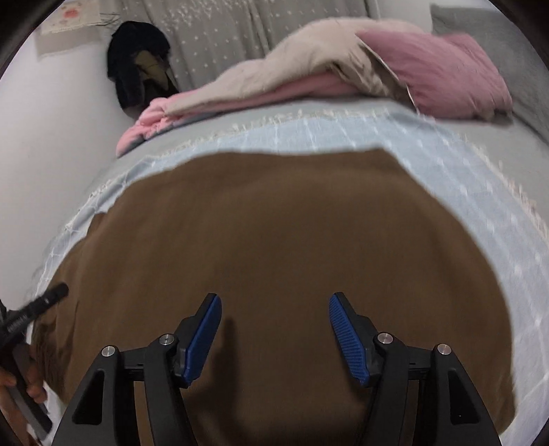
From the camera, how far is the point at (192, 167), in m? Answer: The camera is 0.268 metres from the point at (192, 167).
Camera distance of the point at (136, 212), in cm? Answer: It's 23.2 centimetres away.
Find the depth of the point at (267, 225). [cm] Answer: Close to 17.6 centimetres.
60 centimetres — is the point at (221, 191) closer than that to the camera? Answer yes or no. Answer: Yes
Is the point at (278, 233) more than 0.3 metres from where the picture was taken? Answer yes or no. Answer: No
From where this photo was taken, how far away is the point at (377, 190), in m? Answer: The depth is 0.176 metres.
